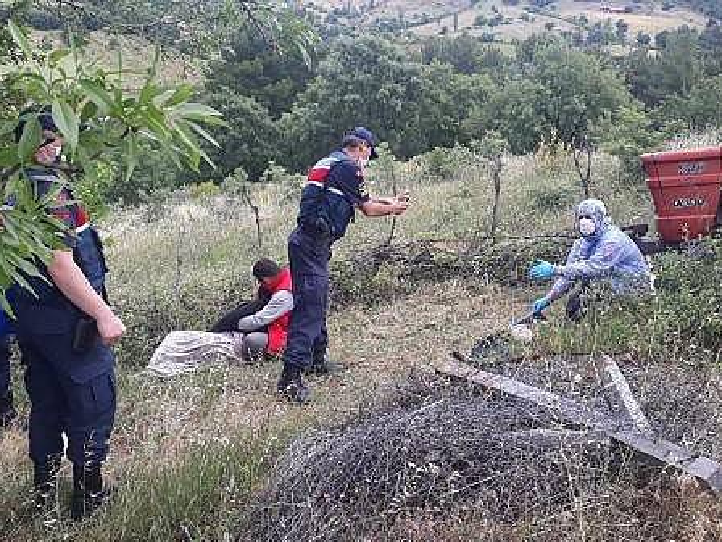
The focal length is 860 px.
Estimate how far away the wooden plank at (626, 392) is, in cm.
376.4
